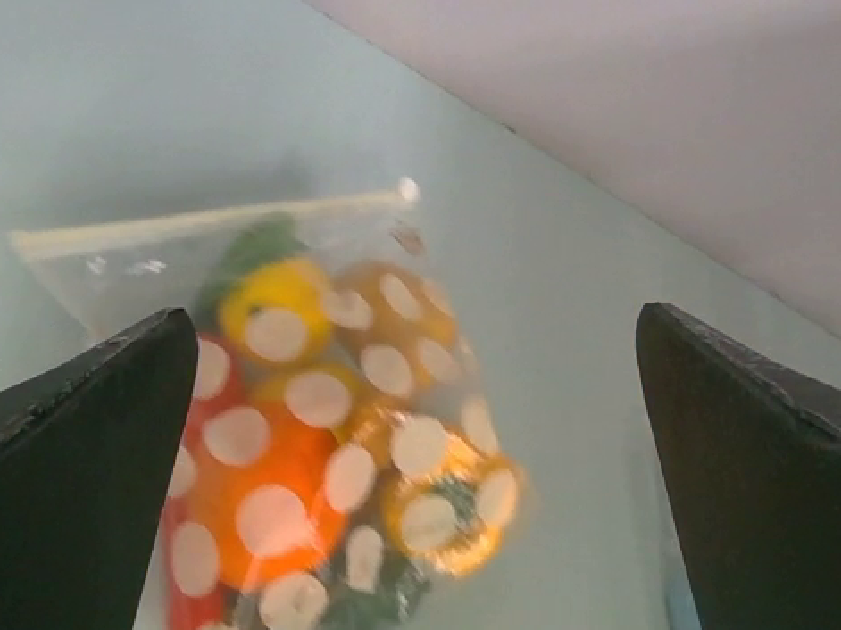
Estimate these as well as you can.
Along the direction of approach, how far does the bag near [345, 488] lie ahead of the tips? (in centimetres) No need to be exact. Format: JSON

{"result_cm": 5}

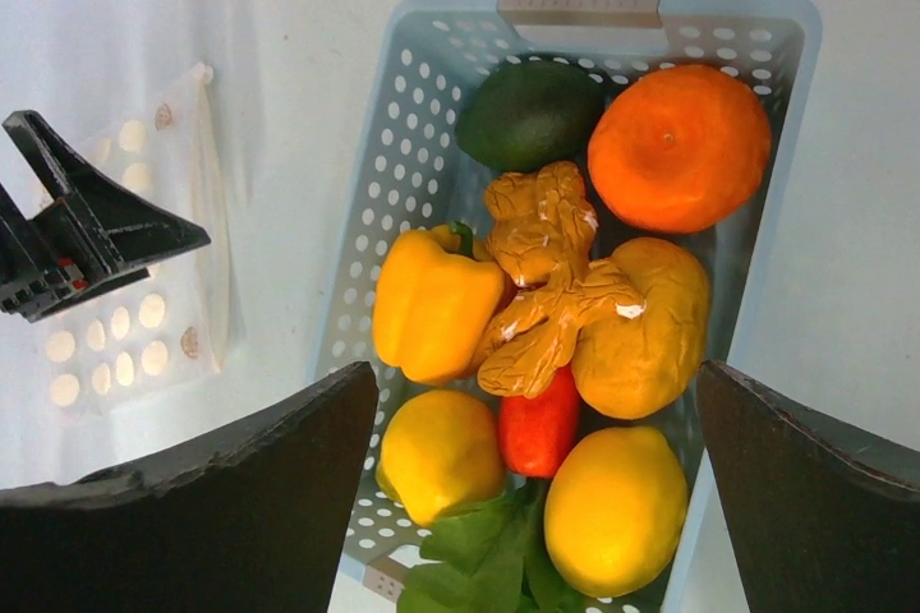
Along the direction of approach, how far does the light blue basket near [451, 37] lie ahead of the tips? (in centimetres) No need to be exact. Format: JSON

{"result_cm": 22}

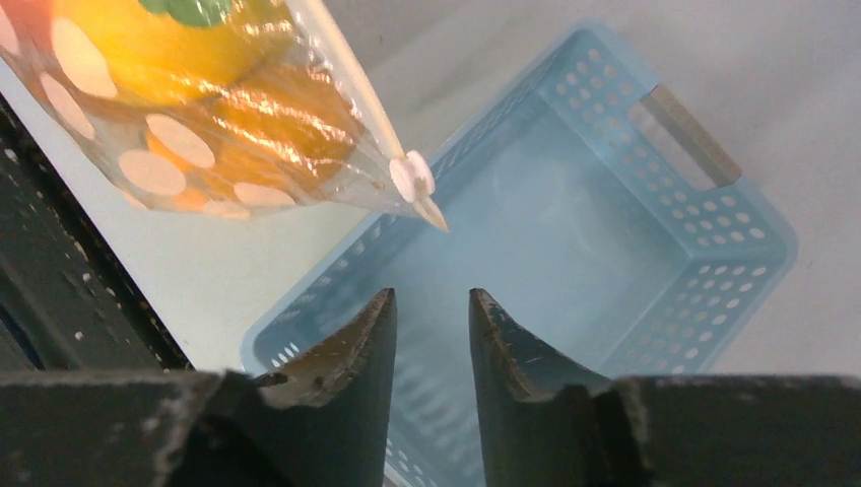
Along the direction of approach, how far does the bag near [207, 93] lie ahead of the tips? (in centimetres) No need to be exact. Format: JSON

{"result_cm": 7}

